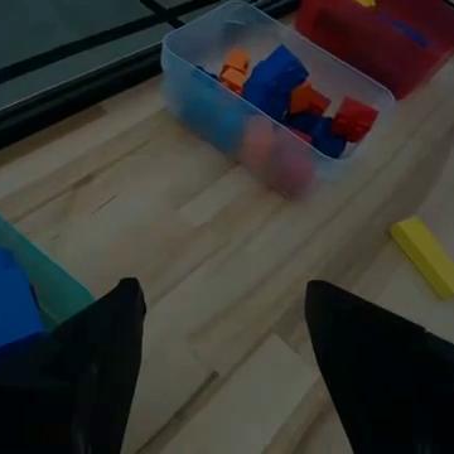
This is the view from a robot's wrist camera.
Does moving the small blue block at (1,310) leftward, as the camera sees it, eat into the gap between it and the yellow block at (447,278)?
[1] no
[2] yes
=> 1
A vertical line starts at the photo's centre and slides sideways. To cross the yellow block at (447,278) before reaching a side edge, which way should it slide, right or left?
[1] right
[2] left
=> 1
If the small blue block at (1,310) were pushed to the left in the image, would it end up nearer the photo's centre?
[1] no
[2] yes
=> 1
